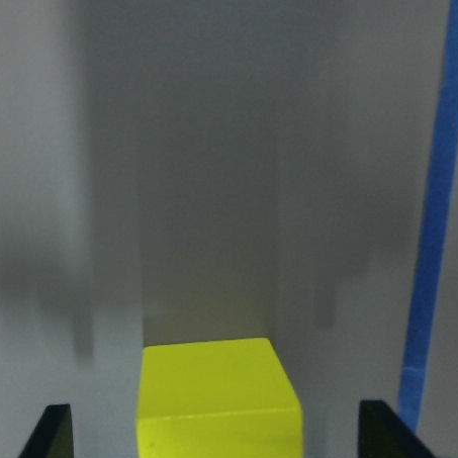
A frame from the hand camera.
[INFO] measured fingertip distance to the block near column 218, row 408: 0.018 m
